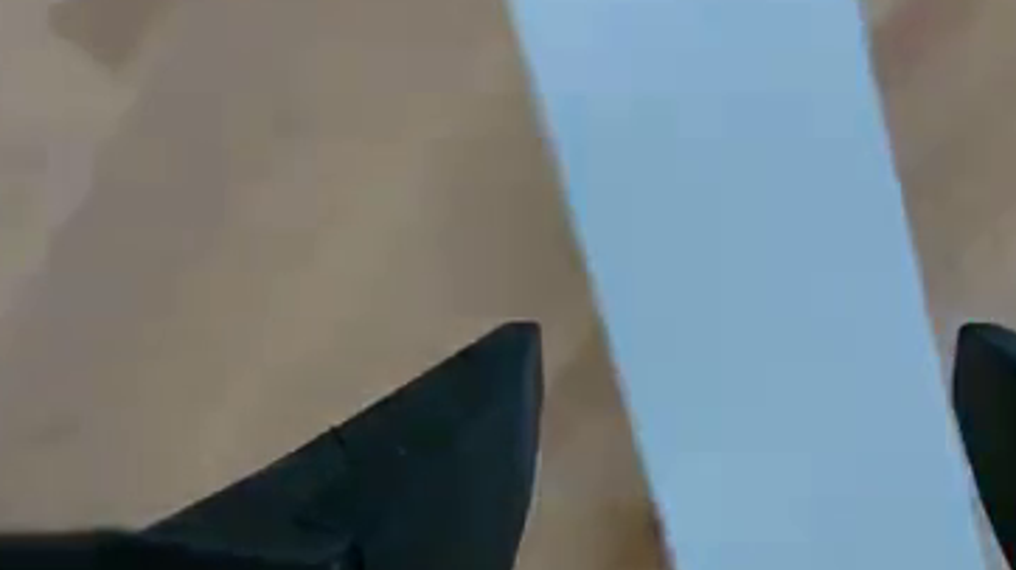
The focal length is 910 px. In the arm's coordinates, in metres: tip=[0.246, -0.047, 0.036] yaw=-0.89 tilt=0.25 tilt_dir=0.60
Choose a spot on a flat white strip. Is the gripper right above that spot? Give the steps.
Flat white strip: pixel (714, 195)
Spot straight below the gripper: (698, 294)
Error right in the image: about 0.003 m
Error up in the image: about 0.016 m
Image right, in the arm's axes = (cos(yaw), sin(yaw)) = (cos(-0.89), sin(-0.89)) = (0.629, -0.777)
Image up, in the arm's axes = (-sin(yaw), cos(yaw)) = (0.777, 0.629)
Move = error right * image right + error up * image up = 0.003 * (0.629, -0.777) + 0.016 * (0.777, 0.629) = (0.014, 0.008) m
Goal = tip + move = (0.246, -0.047) + (0.014, 0.008) = (0.260, -0.039) m
Distance to move = sqrt(0.014^2 + 0.008^2) = 0.016 m
Lined up (within 0.02 m)? 0.016 < 0.02, so yes
